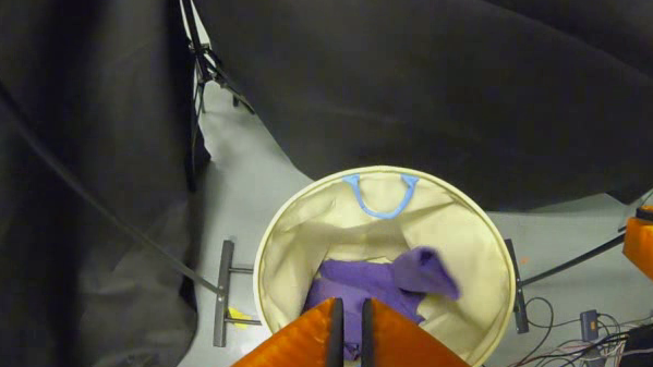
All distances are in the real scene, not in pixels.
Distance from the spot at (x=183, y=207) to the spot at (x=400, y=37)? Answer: Close to 20.7 inches.
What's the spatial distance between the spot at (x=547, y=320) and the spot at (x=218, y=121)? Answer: Roughly 35.1 inches in a straight line.
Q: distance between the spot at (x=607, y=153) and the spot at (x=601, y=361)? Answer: 26.6 inches or so.
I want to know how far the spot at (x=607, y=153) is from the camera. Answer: 19.8 inches or so.
